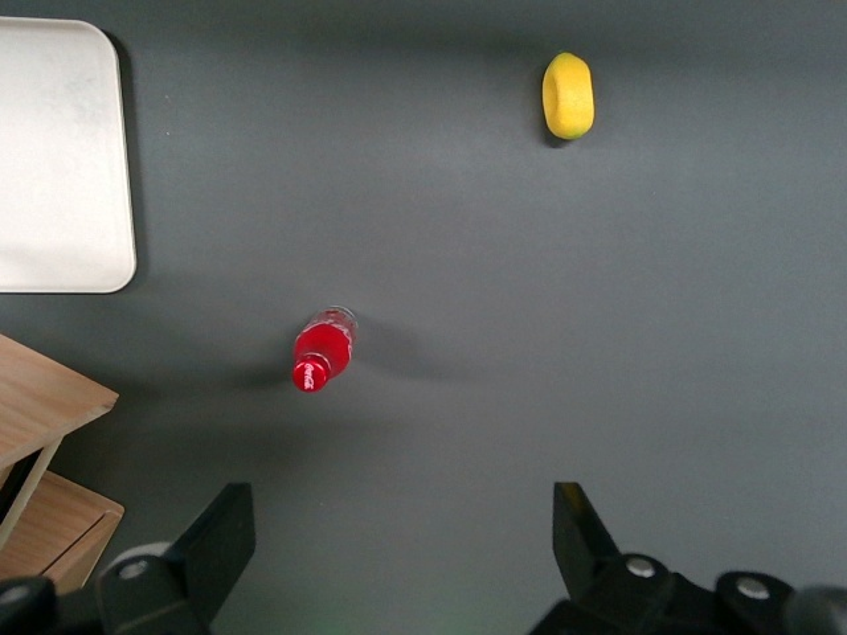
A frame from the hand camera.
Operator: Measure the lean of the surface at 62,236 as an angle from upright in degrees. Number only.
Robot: 89
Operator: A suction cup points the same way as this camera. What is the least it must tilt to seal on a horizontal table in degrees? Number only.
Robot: 11
